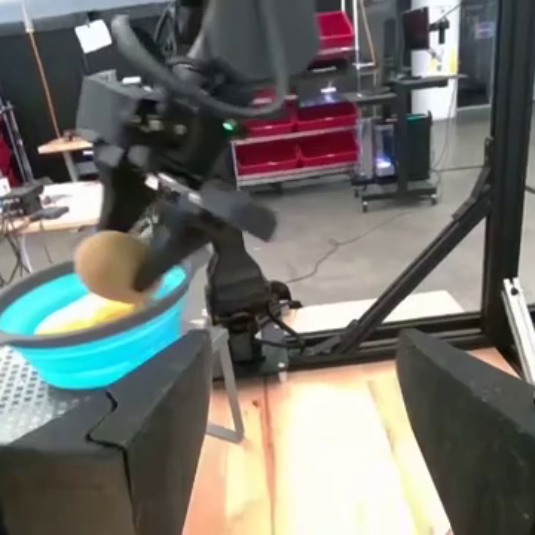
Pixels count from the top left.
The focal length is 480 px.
Input: How much farther forward along the tool axis is the blue bowl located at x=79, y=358 than the fingertips, in cm?
Output: I'd say 25 centimetres.
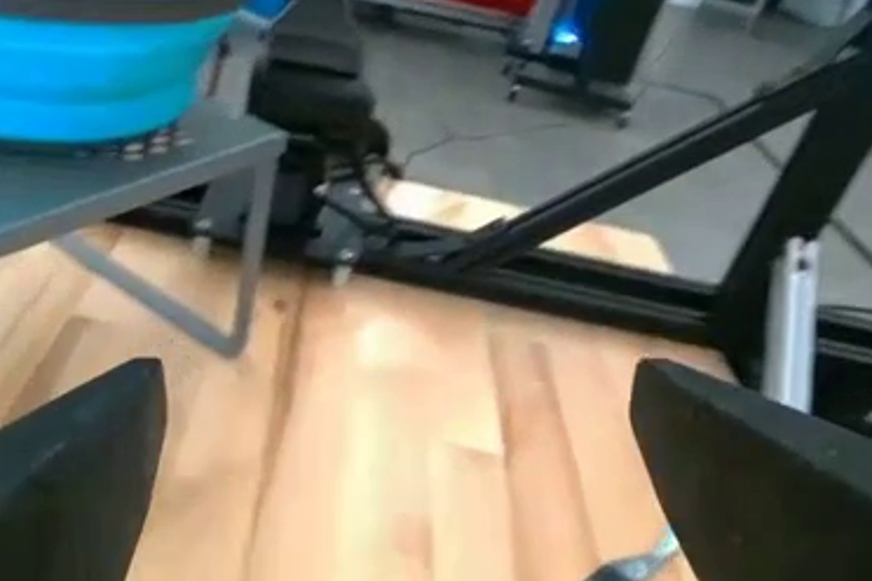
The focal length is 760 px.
Input: How much farther forward along the tool axis is the bowl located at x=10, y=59 than the fingertips, in cm?
Output: I'd say 19 centimetres.
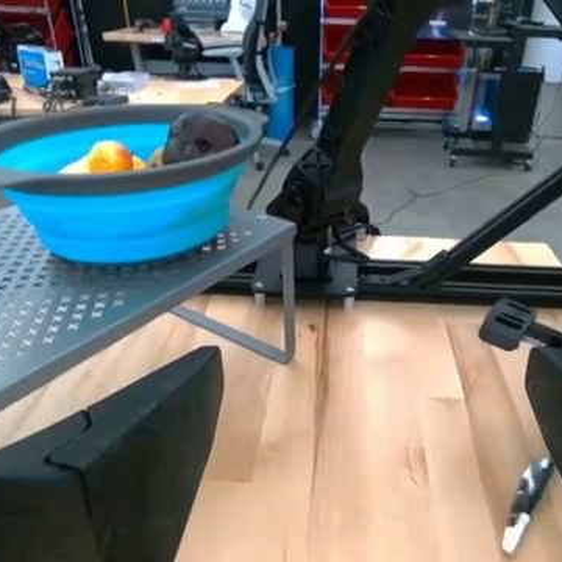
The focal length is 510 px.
Input: How much farther forward along the tool axis is the small orange fruit located at x=108, y=158 than the fingertips, in cm?
Output: I'd say 27 centimetres.
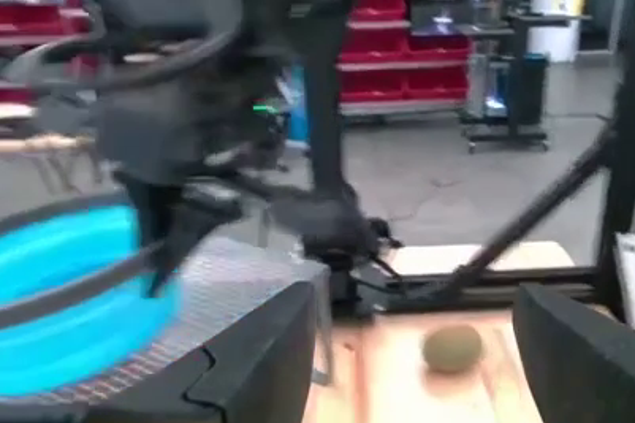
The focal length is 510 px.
Input: How much farther forward along the tool axis is the blue bowl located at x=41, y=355 than the fingertips, in cm?
Output: I'd say 15 centimetres.
